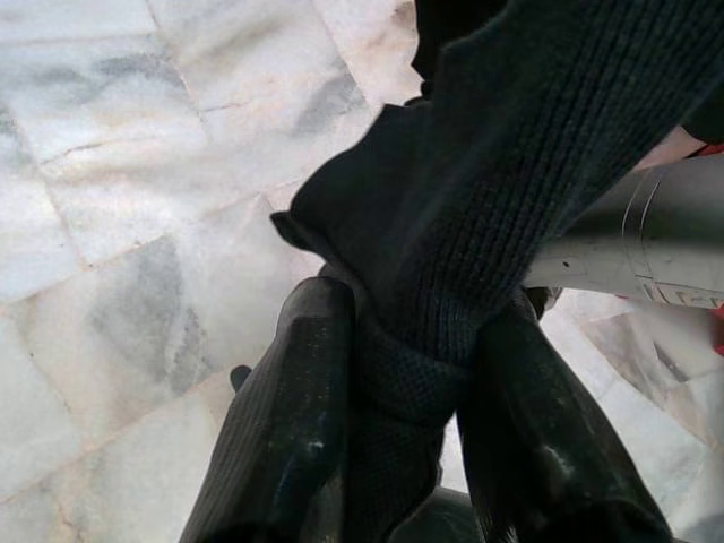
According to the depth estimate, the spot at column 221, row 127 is 800 millimeters from the camera.
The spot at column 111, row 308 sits 677 millimeters from the camera.
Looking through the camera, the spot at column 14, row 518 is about 589 millimeters away.
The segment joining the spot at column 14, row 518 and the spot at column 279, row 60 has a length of 830 millimeters.
